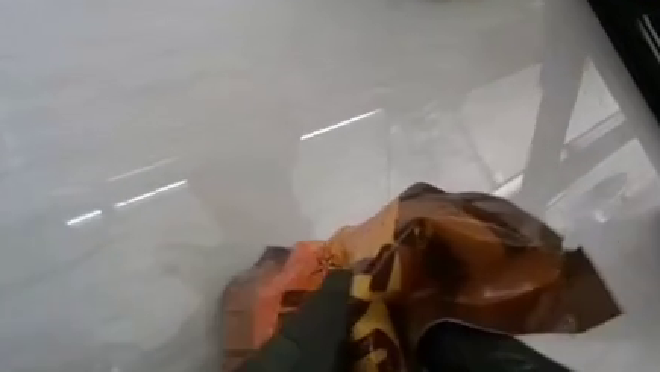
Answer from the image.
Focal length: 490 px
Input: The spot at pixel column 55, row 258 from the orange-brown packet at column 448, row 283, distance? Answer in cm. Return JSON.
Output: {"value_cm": 10.8}
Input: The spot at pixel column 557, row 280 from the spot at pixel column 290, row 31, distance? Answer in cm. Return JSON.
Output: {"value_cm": 15.3}
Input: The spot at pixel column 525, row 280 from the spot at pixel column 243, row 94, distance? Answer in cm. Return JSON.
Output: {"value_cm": 12.7}
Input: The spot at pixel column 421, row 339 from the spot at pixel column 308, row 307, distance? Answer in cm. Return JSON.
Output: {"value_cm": 2.0}
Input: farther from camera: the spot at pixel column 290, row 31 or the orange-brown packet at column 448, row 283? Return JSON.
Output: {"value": "spot at pixel column 290, row 31"}
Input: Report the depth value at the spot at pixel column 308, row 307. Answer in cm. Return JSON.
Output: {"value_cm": 8.4}
